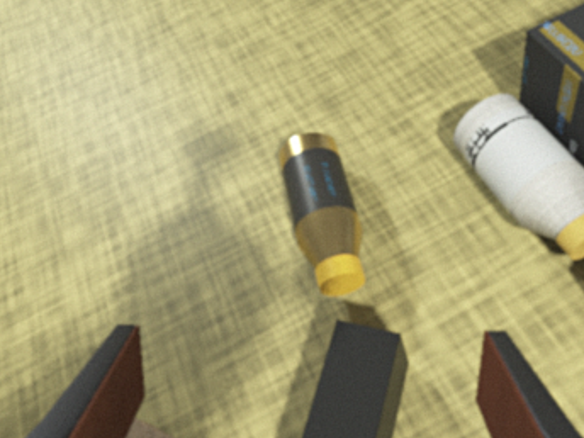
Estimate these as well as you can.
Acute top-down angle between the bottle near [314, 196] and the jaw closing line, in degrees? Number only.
77

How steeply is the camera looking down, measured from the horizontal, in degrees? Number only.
56

